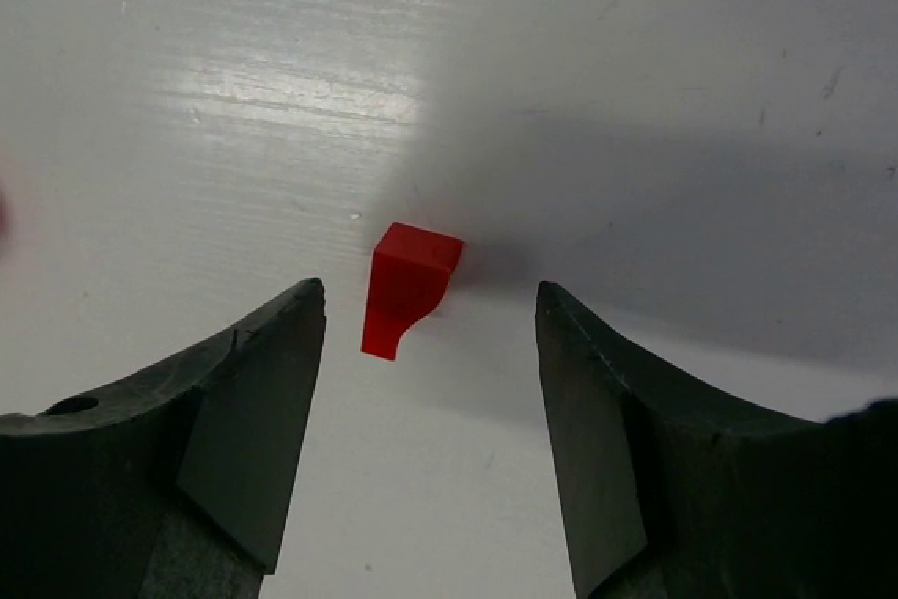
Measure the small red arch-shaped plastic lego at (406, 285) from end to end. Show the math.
True span ≈ 3.5 cm
Edges: (383, 357), (425, 230)
Apparent span = √((425 - 383)² + (357 - 230)²) = 134 px
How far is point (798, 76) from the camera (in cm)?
12.2
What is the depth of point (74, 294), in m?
0.200
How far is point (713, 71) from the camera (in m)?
0.126
